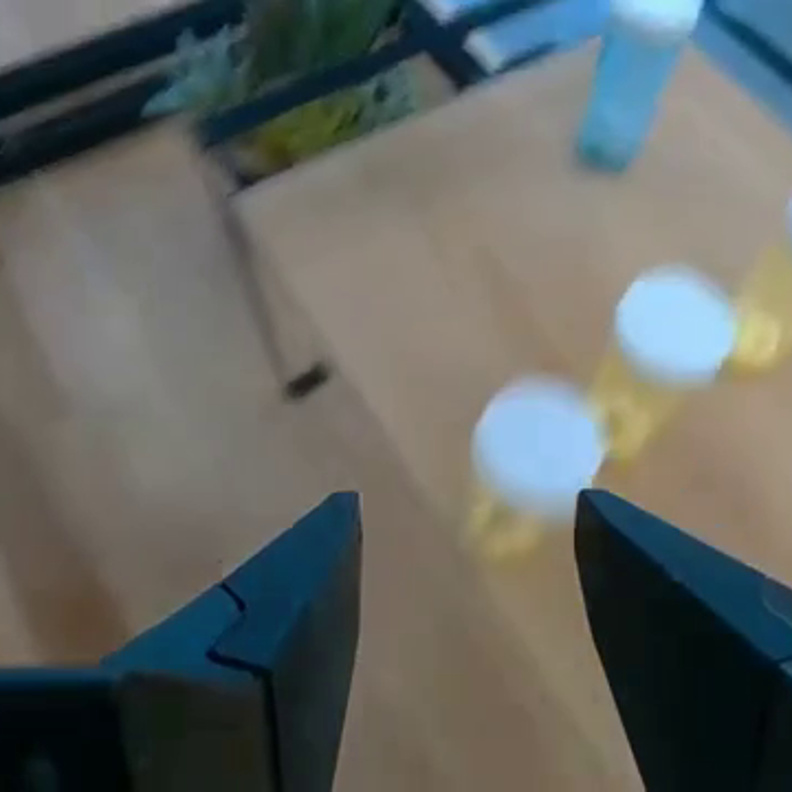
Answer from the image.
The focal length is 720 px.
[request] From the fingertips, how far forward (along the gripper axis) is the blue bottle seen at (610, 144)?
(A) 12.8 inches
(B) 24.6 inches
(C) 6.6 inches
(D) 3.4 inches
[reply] C
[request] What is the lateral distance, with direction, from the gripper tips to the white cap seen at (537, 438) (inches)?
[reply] right by 0.6 inches
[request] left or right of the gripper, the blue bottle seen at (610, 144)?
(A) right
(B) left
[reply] A
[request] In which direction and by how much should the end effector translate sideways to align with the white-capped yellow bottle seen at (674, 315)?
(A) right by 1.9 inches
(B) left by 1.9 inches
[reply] A
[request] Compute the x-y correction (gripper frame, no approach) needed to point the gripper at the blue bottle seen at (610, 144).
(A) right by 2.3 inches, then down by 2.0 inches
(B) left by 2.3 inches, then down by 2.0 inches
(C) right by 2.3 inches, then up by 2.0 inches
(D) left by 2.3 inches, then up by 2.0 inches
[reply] C
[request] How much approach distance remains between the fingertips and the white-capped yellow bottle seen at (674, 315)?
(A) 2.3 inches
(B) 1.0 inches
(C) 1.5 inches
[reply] A
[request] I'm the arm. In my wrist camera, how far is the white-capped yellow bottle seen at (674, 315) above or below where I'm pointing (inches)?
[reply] up by 0.7 inches
